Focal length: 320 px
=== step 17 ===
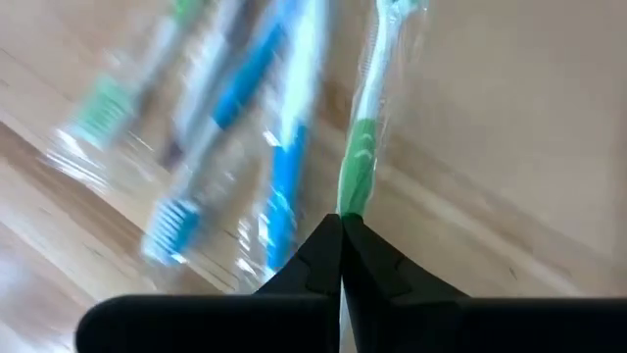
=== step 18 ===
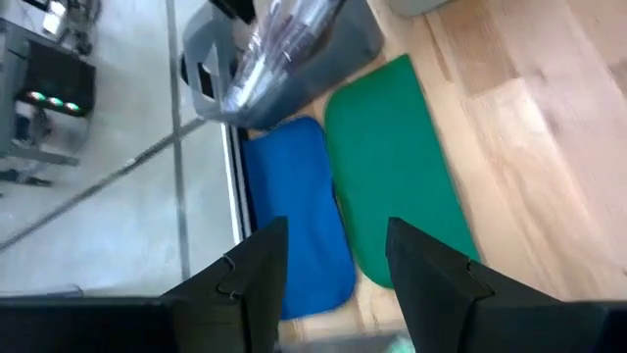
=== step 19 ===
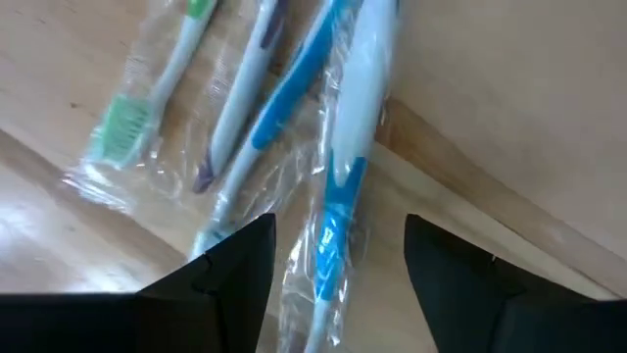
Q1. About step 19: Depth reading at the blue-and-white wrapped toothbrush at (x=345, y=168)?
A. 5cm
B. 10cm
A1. B.

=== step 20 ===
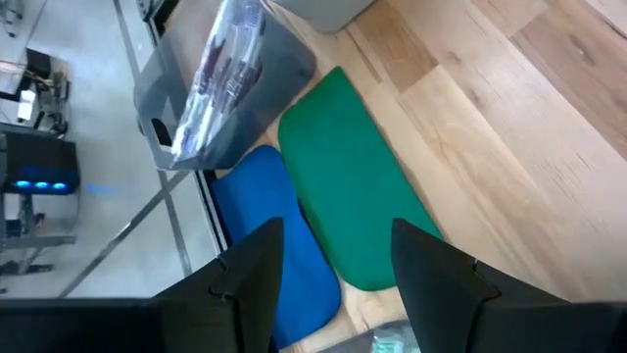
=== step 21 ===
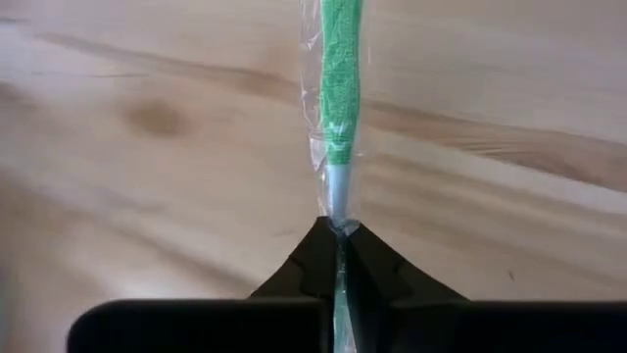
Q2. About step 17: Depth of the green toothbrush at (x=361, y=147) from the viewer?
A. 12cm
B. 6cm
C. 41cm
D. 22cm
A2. A.

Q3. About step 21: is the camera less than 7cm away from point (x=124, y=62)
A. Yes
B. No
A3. B.

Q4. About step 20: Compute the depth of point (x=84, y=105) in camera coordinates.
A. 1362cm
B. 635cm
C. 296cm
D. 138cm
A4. C.

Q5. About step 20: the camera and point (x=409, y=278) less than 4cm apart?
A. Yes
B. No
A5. B.

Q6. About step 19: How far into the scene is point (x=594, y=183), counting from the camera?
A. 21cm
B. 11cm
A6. B.

